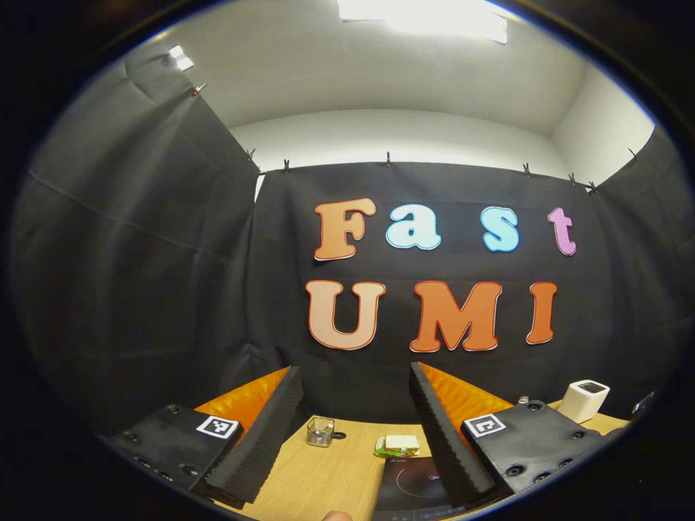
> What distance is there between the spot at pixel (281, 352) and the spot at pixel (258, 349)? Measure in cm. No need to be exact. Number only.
11
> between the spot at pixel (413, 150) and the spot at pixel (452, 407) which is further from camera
spot at pixel (413, 150)
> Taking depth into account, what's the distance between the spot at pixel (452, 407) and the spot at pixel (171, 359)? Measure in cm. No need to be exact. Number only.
74
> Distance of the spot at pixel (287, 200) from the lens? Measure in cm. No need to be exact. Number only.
123
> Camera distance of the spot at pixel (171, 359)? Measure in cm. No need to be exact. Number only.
48
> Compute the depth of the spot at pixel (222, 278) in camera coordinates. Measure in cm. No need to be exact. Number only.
85
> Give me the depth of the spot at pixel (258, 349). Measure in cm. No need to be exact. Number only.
91
